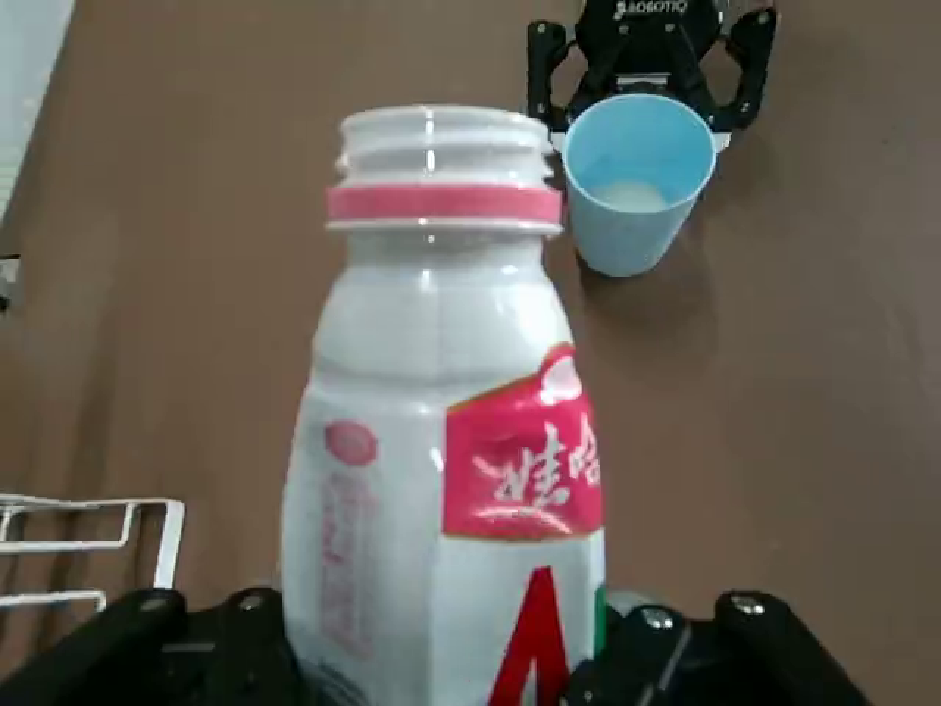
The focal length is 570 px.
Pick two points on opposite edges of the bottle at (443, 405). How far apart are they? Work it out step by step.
True size ≈ 4.8 cm
Edge pixels: (300, 405), (590, 405)
Size in pixels = 590 − 300 = 290 px
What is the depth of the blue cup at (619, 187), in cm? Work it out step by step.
True size ≈ 9.3 cm
Edge pixels: (581, 255), (670, 99)
Size in pixels = √((670 − 581)² + (255 − 99)²) = 180 px
Distance from the camera = focal length × true size / size in pixels = 570 × 9.3 / 180 = 29.4 cm
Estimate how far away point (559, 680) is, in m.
0.092
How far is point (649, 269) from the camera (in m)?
0.351
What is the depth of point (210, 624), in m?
0.108
